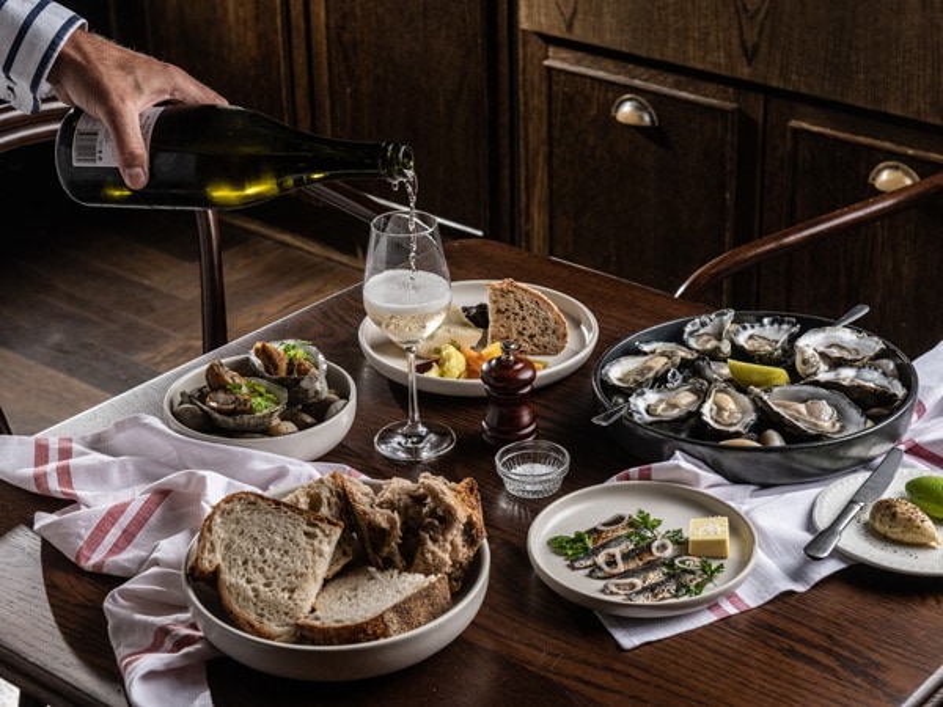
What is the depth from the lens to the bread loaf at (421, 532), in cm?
127.9
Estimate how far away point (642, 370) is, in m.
1.623
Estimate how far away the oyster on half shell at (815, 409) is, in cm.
151.2
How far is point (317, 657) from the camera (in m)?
1.159
